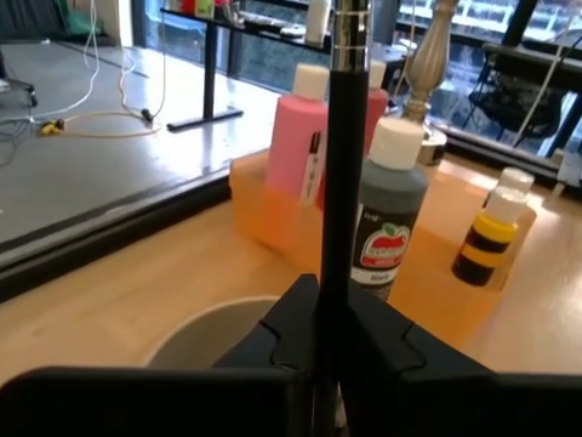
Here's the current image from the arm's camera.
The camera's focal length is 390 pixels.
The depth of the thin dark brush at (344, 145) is 74 millimeters.
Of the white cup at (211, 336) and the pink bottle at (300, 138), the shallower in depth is the white cup.
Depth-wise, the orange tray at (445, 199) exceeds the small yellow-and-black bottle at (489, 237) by 126 millimeters.
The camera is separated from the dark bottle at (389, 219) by 228 millimeters.
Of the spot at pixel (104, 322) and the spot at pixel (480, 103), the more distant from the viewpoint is the spot at pixel (480, 103).
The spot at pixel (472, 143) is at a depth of 737 millimeters.
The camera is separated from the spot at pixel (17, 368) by 234 millimeters.
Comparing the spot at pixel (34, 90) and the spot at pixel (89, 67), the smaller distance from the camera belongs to the spot at pixel (34, 90).
